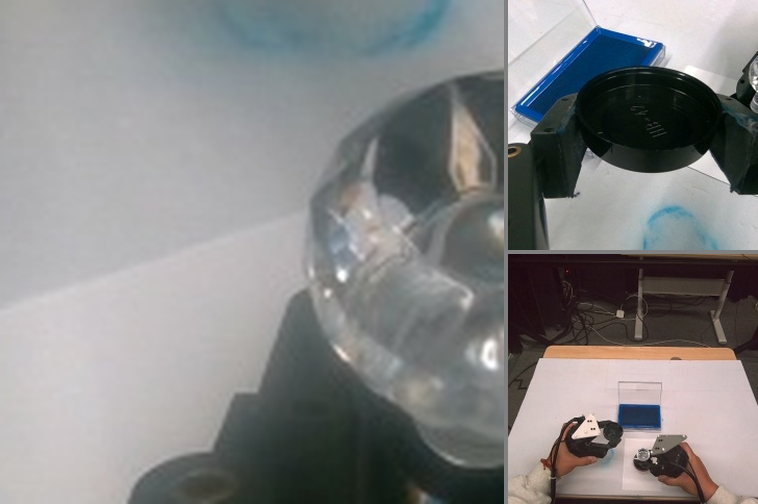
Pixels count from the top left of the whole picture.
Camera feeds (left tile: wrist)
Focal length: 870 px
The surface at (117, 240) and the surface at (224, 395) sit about 4 centimeters from each other.
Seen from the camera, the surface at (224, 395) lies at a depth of 14 centimeters.
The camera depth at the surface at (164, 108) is 17 centimeters.
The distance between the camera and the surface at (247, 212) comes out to 15 centimeters.
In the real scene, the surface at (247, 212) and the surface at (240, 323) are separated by 2 centimeters, point to point.
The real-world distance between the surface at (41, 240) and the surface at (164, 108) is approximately 3 centimeters.
